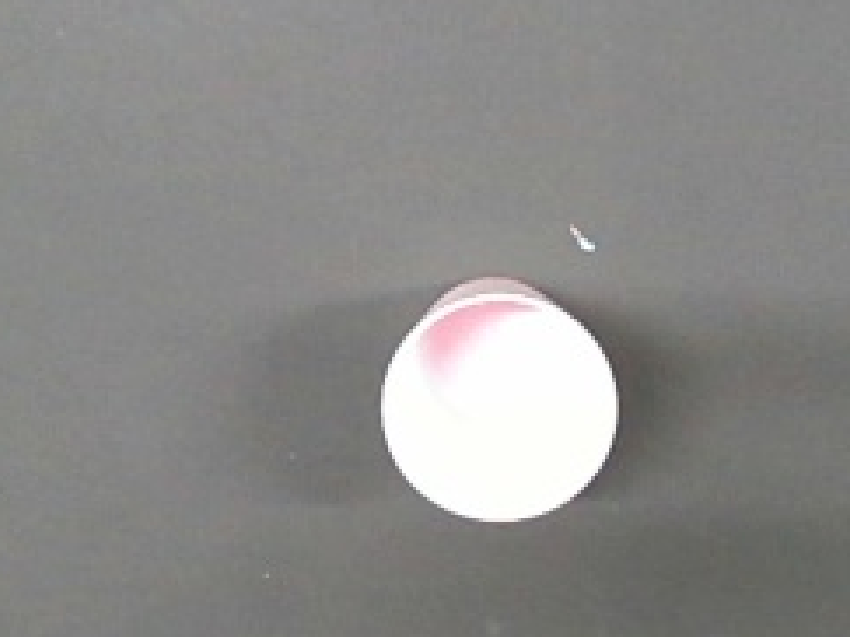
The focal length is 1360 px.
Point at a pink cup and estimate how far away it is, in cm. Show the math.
Position in the image: (501, 404)
Edges: (415, 322), (583, 491)
Apparent size = sqrt((583 - 415)**2 + (491 - 322)**2) = 238 px
Physical size ~ 7.8 cm
Distance = focal length * physical size / apparent size = 1360 * 7.8 / 238 = 44.6 cm
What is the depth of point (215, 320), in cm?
50.9
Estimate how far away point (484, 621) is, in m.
0.544
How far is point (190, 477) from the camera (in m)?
0.526
